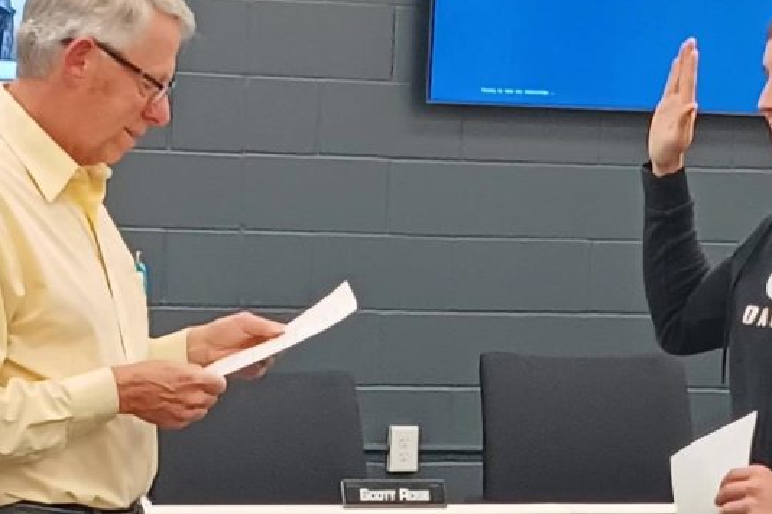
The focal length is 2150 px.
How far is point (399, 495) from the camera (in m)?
3.365
